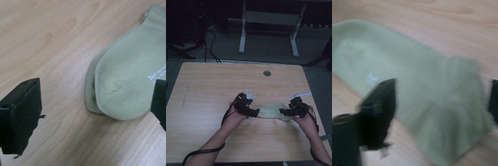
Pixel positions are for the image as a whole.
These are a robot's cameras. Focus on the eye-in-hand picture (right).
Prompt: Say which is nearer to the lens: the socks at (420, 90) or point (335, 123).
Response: Point (335, 123), I think.

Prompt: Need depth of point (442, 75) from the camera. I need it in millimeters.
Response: 158 mm or so.

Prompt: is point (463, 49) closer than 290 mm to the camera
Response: Yes

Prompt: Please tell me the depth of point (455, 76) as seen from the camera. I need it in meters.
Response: It's 0.154 m away.

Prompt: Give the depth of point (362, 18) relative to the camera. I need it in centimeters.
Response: I'd say 20.5 cm.

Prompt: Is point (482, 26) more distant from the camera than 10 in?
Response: No

